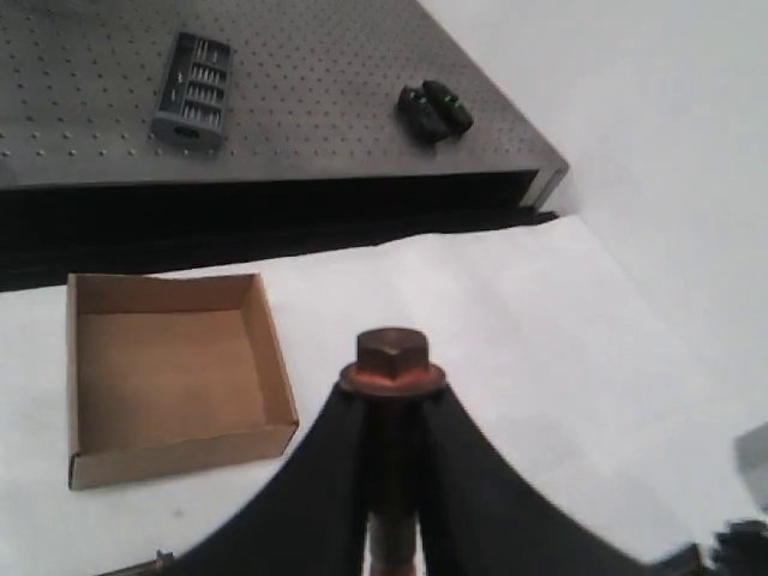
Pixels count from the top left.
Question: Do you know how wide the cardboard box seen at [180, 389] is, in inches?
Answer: 5.9 inches

